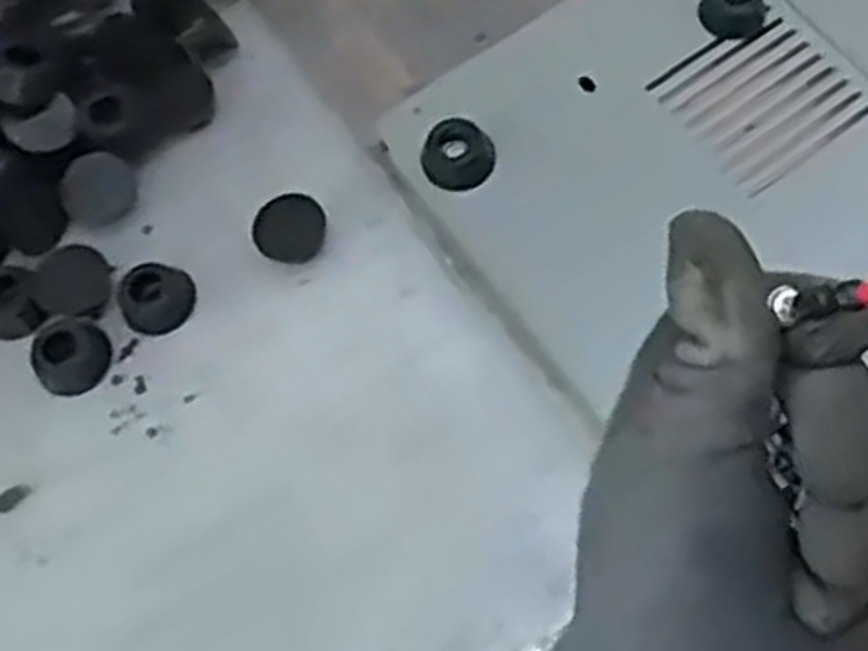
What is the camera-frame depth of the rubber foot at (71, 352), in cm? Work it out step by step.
Edges: (30, 357), (113, 357)
True span across the view ≈ 2.8 cm
Span in pixels = 113 - 30 = 83 px
Focal length ≈ 1220 px
Depth = focal length * true span / span in pixels = 1220 * 2.8 / 83 = 41.2 cm
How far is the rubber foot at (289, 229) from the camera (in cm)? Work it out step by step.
Edges: (251, 229), (327, 229)
True span across the view ≈ 2.7 cm
Span in pixels = 327 - 251 = 76 px
Depth = focal length * true span / span in pixels = 1220 * 2.7 / 76 = 43.3 cm
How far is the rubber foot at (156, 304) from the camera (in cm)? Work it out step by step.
Edges: (116, 300), (197, 300)
True span across the view ≈ 2.8 cm
Span in pixels = 197 - 116 = 81 px
Depth = focal length * true span / span in pixels = 1220 * 2.8 / 81 = 42.2 cm
